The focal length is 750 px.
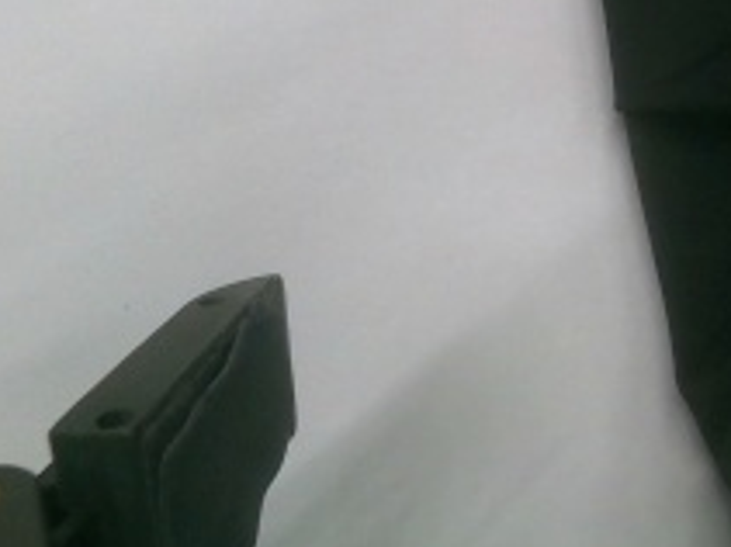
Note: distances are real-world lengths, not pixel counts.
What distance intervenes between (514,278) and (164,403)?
0.314 ft

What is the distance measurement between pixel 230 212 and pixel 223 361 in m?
0.082

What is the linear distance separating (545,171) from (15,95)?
11.7cm

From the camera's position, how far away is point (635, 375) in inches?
5.71

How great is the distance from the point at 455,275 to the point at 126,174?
0.072 meters

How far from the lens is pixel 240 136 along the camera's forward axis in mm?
172

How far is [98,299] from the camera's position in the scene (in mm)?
154

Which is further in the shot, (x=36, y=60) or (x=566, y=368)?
(x=36, y=60)

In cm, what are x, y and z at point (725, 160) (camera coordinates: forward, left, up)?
(15.5, -7.9, 2.5)

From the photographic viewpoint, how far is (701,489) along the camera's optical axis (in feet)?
0.437

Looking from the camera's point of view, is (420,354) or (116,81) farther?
(116,81)

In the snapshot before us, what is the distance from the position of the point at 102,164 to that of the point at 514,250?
88mm

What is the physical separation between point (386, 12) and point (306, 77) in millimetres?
29

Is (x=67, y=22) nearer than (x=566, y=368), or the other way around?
(x=566, y=368)

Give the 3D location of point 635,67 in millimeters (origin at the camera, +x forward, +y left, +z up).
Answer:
(172, -65, 49)

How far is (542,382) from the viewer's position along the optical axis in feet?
0.474

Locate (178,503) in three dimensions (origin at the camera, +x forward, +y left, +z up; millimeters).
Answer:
(74, 17, -21)

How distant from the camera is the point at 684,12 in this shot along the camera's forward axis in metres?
0.170

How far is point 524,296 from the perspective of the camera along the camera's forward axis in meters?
0.153

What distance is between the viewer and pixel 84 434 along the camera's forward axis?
70mm

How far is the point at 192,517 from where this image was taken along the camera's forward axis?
0.076 m
